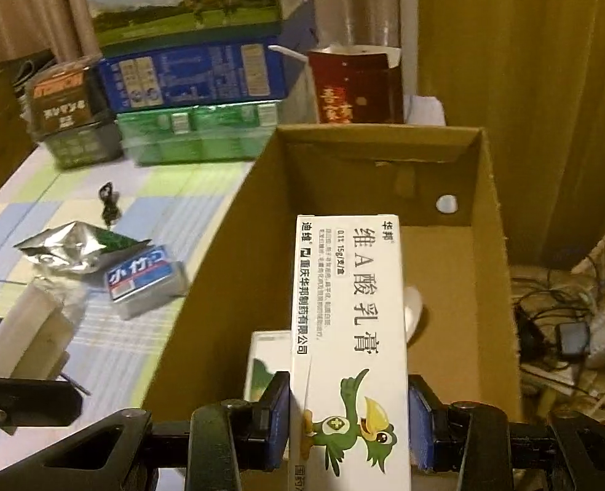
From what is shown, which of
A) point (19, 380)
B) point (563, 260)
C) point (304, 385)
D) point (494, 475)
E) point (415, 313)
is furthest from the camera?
point (563, 260)

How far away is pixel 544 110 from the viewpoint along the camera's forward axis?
28.41 inches

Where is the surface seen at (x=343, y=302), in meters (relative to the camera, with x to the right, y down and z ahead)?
(0.012, 0.017, 0.140)

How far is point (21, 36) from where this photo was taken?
1.592m

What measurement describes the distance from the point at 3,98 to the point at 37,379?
1554mm

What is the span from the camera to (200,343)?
321 mm

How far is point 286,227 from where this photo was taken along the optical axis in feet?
1.668

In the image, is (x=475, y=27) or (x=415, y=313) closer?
(x=415, y=313)

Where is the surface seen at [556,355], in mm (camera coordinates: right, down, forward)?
(426, 183, 677)

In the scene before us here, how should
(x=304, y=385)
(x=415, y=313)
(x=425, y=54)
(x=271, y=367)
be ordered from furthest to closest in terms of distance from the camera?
1. (x=425, y=54)
2. (x=415, y=313)
3. (x=271, y=367)
4. (x=304, y=385)

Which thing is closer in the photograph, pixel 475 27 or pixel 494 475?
pixel 494 475

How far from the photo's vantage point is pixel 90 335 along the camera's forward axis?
46.9cm

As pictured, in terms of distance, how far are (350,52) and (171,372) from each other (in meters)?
0.408

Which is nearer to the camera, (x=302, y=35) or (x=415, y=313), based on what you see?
(x=415, y=313)

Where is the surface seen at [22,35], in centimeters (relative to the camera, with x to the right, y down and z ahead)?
(-123.7, -92.4, 158.5)

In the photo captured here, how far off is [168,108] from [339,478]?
608 mm

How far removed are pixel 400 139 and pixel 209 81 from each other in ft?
0.955

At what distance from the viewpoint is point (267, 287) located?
450 mm

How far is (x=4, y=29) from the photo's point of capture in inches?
61.91

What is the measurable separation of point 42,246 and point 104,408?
257mm

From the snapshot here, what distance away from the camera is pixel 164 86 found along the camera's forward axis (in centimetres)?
60.3

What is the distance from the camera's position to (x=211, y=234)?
1.833 feet

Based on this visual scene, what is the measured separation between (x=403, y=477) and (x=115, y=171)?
2.325 ft
